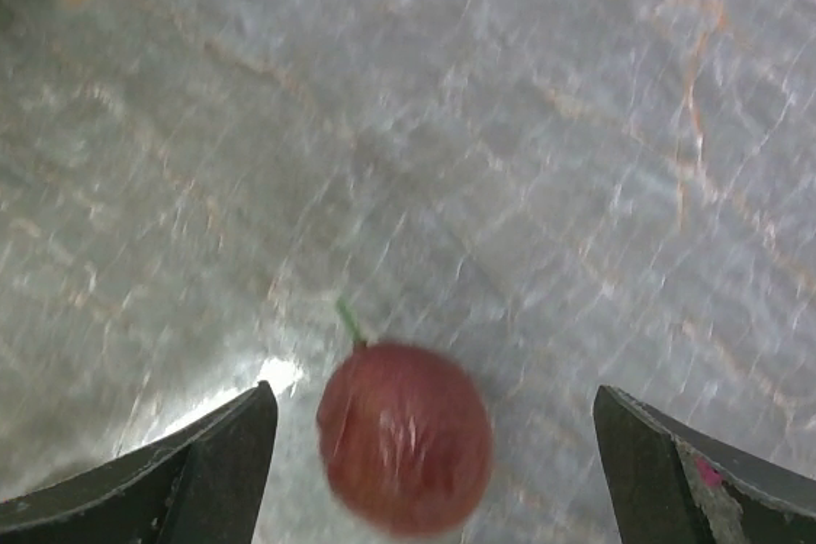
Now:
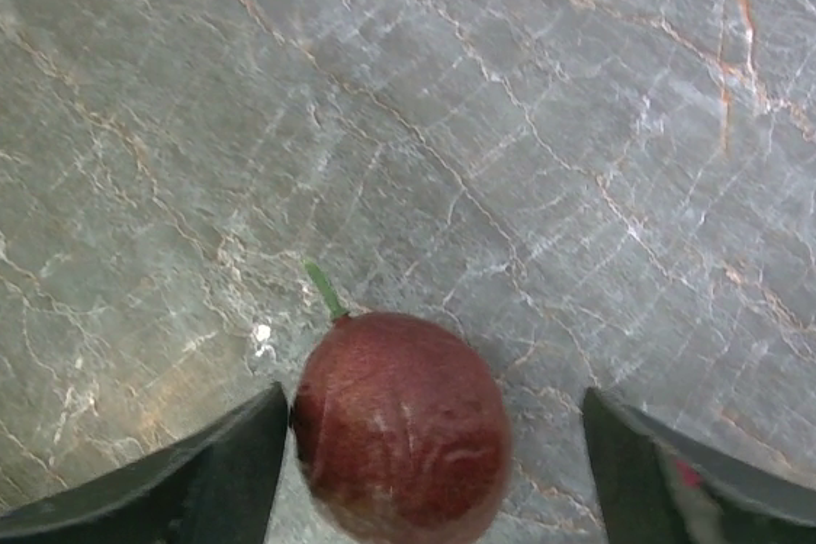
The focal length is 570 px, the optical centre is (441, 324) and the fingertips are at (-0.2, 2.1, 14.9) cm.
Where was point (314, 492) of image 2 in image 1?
[332, 481]
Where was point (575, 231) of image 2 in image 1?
[559, 288]
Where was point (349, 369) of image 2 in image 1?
[365, 380]
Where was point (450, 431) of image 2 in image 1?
[443, 429]
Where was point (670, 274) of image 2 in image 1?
[635, 326]
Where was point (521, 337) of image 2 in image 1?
[513, 373]
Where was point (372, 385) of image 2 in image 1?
[383, 392]
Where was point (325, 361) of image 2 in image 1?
[346, 376]
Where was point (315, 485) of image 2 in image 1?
[333, 474]
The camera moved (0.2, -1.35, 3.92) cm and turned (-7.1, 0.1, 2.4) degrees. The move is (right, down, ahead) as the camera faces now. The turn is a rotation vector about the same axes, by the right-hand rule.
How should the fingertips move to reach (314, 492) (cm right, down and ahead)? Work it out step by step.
In image 1: (332, 481)
Lens distortion: small
Without the rotation = (332, 481) rotated by (7.1, -0.1, -2.4) degrees = (339, 411)
Disparity in y = 411 - 492 = -81 px
Pixels from centre = 411 - 324 = 87 px
Depth = (focal length * move down - pixels from centre * move ahead) / disparity = (570 * (-1.35) - 87 * 3.92) / (-81) = (-769.5 - 341.04) / (-81) = -1110.54 / (-81) = 13.7 cm
Right of the camera = (x - centre x) * depth / focal length = (314 - 441) * 13.7 / 570 = -3.1 cm
Down from the camera = (y - centre y) * depth / focal length = (492 - 324) * 13.7 / 570 = 4.0 cm
From the fingertips = (right, down, depth) - fingertips = (-3.1, 4.0, 13.7) - (-0.2, 2.1, 14.9) = (-2.9, 1.9, -1.2) cm
Would closing now pinch that exact spot? maybe
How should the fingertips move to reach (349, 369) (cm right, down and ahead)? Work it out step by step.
In image 1: (365, 380)
Lens distortion: small
Without the rotation = (365, 380) rotated by (7.1, -0.1, -2.4) degrees = (365, 312)
Disparity in y = 312 - 369 = -57 px
Pixels from centre = 312 - 324 = -12 px
Depth = (focal length * move down - pixels from centre * move ahead) / disparity = (570 * (-1.35) - (-12) * 3.92) / (-57) = (-769.5 - (-47.04)) / (-57) = -722.46 / (-57) = 12.7 cm
Right of the camera = (x - centre x) * depth / focal length = (349 - 441) * 12.7 / 570 = -2.0 cm
Down from the camera = (y - centre y) * depth / focal length = (369 - 324) * 12.7 / 570 = 1.0 cm
From the fingertips = (right, down, depth) - fingertips = (-2.0, 1.0, 12.7) - (-0.2, 2.1, 14.9) = (-1.8, -1.1, -2.2) cm
Would closing now pinch that exact spot? no
